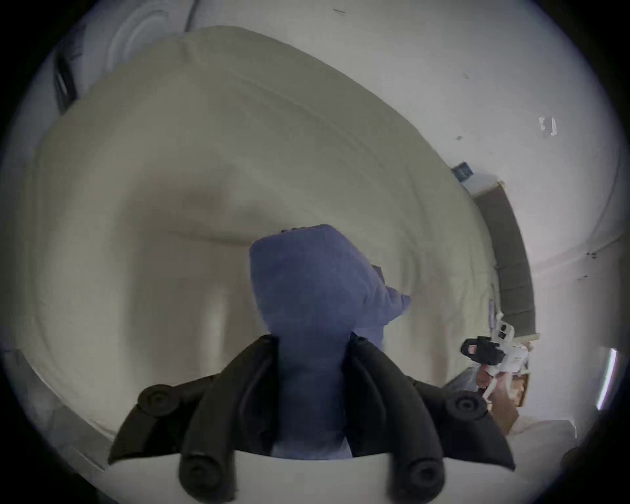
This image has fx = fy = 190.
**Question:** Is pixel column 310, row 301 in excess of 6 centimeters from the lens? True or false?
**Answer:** True

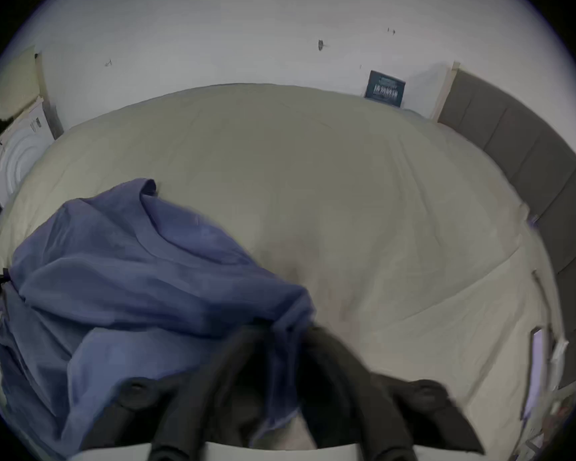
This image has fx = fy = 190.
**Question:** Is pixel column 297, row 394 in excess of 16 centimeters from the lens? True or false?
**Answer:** False

